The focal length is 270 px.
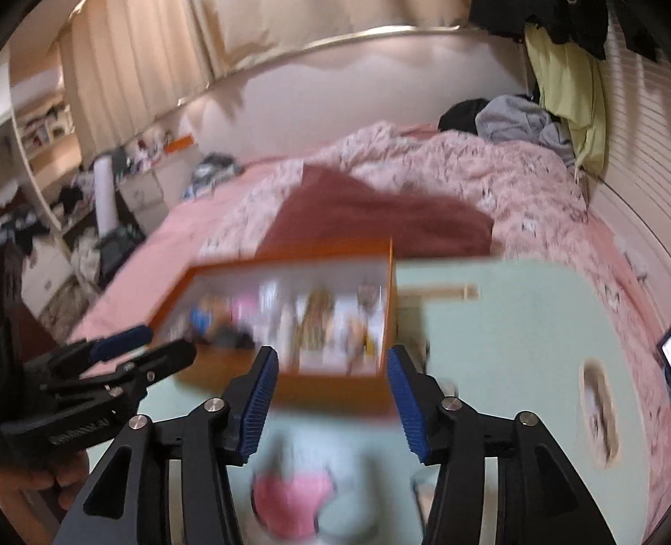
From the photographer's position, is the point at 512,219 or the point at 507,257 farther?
the point at 512,219

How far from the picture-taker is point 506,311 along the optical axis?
0.23m

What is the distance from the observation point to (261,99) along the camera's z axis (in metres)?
1.17

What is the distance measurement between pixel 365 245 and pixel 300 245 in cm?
13.6

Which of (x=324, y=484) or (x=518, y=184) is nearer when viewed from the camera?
(x=324, y=484)

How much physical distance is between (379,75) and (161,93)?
122.5 cm

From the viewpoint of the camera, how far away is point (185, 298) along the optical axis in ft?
0.94

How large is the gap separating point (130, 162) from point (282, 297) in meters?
2.04

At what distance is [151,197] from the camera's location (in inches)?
47.56

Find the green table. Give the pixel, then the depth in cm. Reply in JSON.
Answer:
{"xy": [507, 335], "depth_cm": 20.5}

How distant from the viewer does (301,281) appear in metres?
0.27

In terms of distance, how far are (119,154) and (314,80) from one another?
5.028 feet

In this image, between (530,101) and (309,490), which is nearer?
(309,490)

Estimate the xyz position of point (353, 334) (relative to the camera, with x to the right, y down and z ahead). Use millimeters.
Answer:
(15, 51, 217)

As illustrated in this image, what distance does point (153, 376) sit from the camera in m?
0.12

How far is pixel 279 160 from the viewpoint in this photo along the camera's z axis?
1339 millimetres

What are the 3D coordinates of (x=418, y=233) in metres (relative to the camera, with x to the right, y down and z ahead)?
(0.103, -0.049, 0.323)

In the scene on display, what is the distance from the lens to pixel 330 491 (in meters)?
0.14
